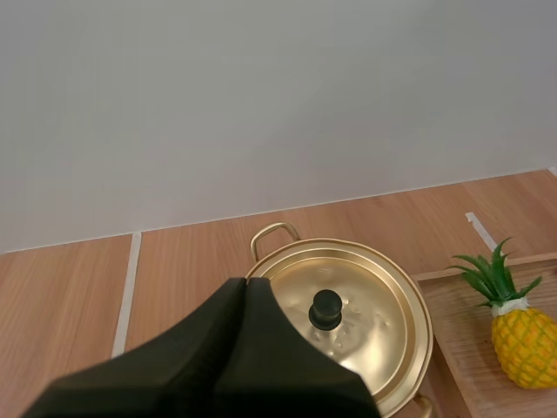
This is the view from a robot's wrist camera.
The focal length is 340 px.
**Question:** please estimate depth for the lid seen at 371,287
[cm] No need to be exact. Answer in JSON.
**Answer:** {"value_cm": 31}

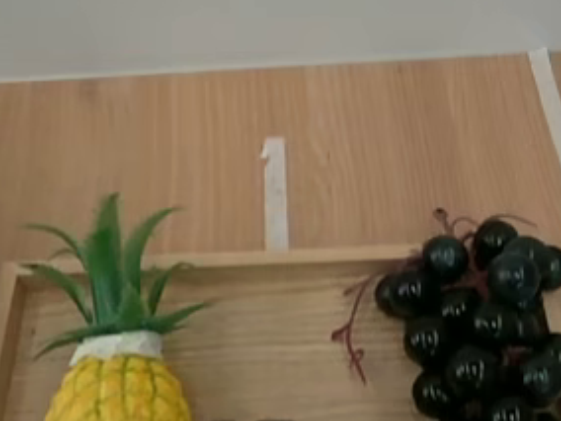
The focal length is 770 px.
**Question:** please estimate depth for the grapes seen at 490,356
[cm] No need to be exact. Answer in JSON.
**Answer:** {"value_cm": 29}

